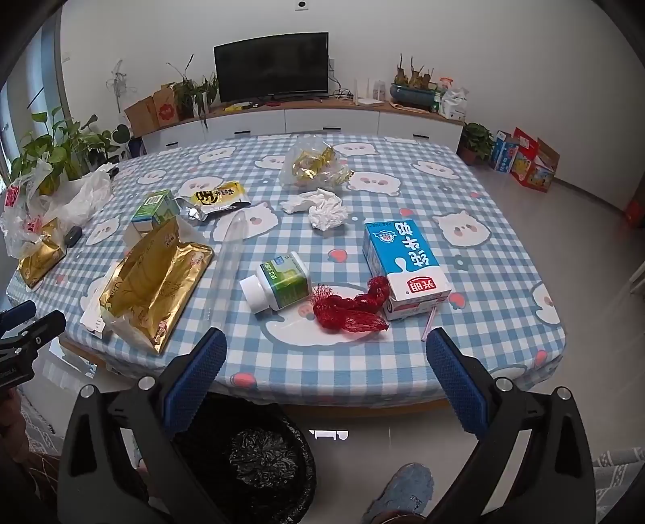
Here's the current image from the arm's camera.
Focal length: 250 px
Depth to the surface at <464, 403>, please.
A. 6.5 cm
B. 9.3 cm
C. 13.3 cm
A
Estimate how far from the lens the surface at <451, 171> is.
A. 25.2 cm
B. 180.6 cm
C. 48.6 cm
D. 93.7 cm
C
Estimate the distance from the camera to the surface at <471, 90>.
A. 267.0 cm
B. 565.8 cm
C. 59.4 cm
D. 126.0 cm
D
